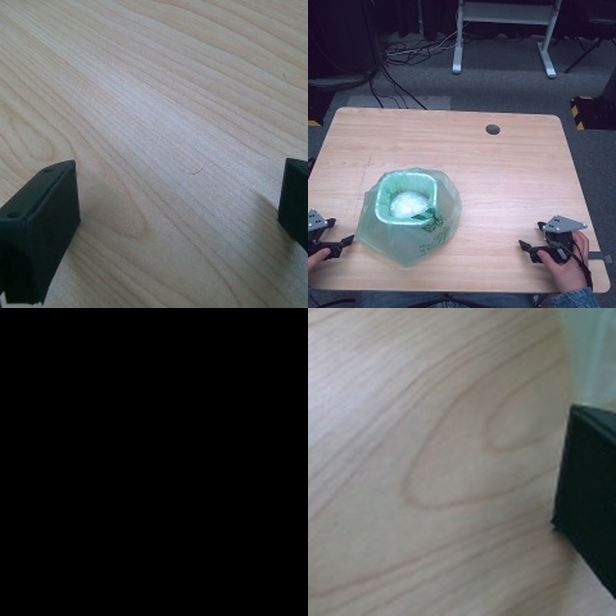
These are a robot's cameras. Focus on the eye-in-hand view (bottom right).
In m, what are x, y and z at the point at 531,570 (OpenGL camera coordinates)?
(0.013, -0.021, -0.109)

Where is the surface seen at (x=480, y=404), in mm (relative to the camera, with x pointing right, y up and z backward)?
(4, 13, -122)

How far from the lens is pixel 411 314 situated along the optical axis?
128 millimetres

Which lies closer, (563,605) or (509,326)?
(563,605)

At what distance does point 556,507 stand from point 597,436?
28 mm

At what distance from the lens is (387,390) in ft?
0.39

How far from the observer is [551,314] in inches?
5.44

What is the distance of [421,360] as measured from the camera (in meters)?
0.12

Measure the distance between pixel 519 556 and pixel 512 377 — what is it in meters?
0.04

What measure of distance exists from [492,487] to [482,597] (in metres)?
0.02

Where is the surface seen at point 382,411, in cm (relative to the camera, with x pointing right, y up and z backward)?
(-1.7, 1.1, -11.5)

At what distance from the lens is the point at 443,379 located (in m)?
0.12

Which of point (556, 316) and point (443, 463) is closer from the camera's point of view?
point (443, 463)

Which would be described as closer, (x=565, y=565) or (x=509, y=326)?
(x=565, y=565)

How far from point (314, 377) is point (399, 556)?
44mm

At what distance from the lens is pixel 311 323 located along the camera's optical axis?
0.393 feet

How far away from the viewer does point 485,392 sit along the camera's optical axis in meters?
0.12

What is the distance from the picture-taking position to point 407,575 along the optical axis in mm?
102

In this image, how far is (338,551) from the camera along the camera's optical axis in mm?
100

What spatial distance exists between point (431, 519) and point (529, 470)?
0.02 metres

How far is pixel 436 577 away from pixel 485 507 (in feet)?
0.06
